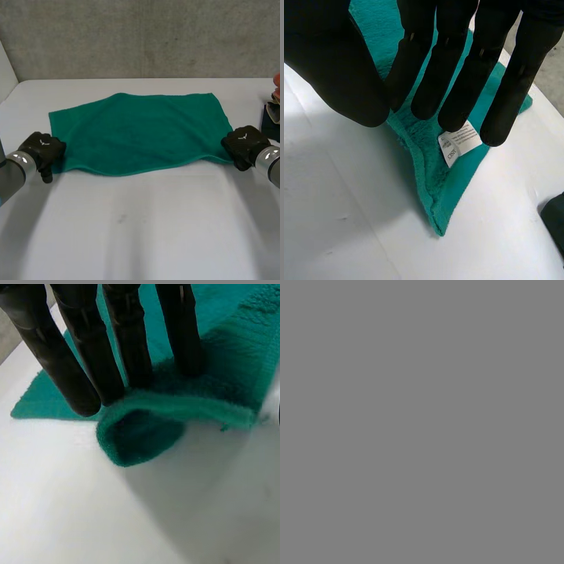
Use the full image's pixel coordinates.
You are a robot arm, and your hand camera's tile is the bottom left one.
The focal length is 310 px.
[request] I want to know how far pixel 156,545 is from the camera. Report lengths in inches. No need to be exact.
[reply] ~6 inches
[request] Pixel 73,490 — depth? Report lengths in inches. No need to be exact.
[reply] ~8 inches
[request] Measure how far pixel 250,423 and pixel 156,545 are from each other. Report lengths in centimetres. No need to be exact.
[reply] ~7 centimetres
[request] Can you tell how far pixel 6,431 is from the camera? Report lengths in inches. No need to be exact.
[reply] ~14 inches
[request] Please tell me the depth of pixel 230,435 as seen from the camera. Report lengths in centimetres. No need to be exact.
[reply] ~15 centimetres
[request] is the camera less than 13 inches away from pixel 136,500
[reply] yes
